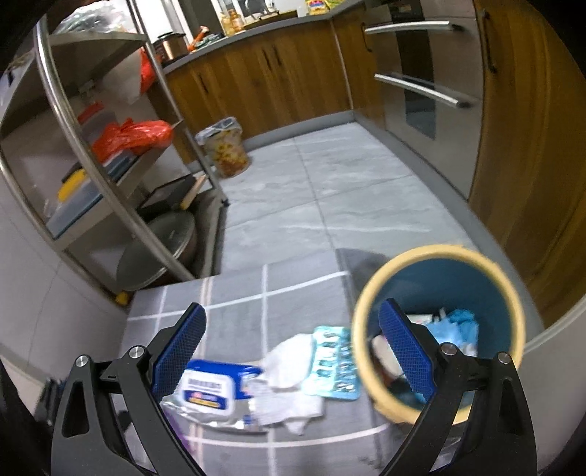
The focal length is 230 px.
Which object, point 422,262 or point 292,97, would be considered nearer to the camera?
point 422,262

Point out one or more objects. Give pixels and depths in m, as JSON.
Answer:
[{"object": "trash bin", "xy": [440, 256], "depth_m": 0.297}, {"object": "blister pack", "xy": [332, 363], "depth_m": 0.254}]

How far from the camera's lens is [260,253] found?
2.553 feet

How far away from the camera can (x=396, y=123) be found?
31.71 inches

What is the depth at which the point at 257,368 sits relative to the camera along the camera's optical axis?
273mm

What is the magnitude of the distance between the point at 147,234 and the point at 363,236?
0.613 m

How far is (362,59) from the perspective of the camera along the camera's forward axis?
2.619 ft

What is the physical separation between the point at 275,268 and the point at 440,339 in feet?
1.056

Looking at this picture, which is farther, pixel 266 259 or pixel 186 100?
pixel 186 100

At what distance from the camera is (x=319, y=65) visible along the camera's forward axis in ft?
3.458

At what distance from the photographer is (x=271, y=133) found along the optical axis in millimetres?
1363

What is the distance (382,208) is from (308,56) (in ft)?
3.403

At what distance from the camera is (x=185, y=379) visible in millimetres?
268

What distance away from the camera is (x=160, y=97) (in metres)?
1.028

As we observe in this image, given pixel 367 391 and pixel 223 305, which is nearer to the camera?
pixel 367 391

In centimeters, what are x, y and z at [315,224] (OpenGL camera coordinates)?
(7.5, 6.2, -79.8)

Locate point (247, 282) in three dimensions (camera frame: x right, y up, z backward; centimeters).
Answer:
(-8.5, -7.4, -40.2)

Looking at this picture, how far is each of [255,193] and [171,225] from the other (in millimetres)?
497
